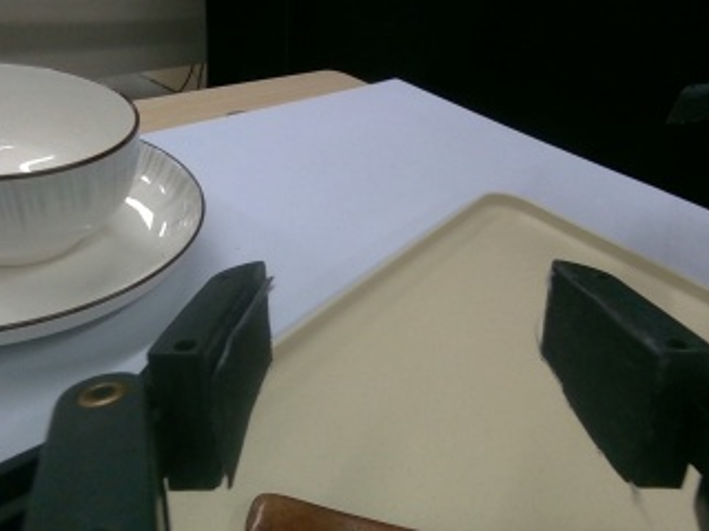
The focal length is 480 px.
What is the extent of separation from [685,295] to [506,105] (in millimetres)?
964

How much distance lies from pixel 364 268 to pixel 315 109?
25.6cm

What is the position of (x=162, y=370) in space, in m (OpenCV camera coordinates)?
(-0.027, 0.015, 0.067)

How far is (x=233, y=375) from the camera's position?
3.04 inches

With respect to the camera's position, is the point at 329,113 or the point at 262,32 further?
the point at 262,32

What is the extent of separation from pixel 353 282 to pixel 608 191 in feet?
1.126

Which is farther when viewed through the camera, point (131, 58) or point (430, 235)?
point (131, 58)

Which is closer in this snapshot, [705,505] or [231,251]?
[705,505]

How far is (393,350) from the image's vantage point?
240 mm

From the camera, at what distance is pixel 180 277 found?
0.254m

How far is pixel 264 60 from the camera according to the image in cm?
146.1

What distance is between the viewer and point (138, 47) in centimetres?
155.2

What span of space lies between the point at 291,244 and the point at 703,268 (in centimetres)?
35.1

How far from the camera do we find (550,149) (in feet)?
1.819

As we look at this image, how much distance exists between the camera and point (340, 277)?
0.284 meters

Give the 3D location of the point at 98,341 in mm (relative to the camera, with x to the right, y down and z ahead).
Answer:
(-112, 33, 211)

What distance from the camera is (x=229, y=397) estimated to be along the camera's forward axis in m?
0.076

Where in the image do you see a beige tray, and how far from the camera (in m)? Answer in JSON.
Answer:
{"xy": [468, 288], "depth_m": 0.297}
